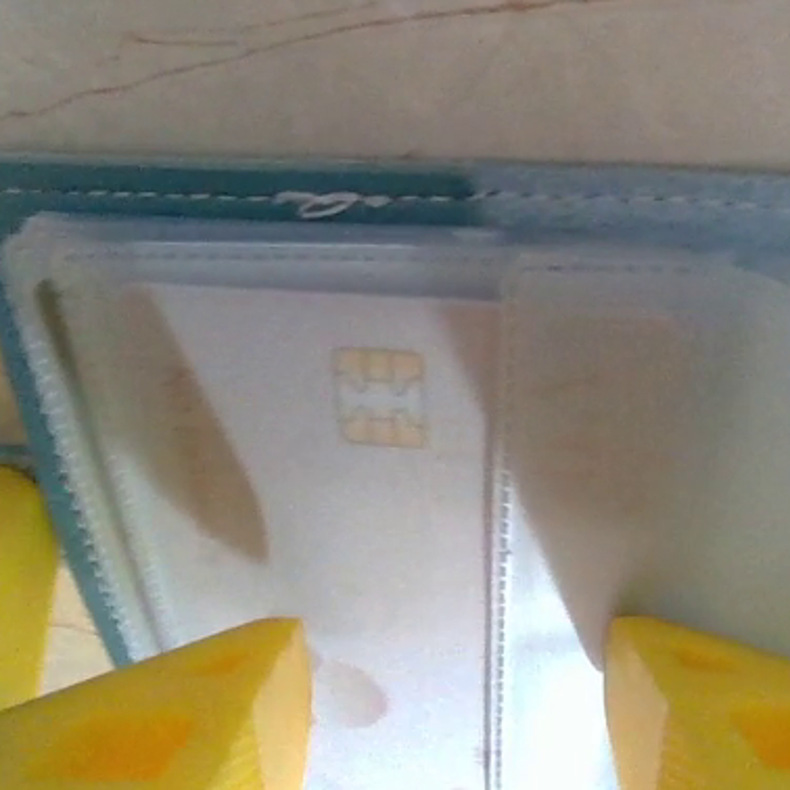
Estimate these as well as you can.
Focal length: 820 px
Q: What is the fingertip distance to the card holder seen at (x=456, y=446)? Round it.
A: 0.03 m
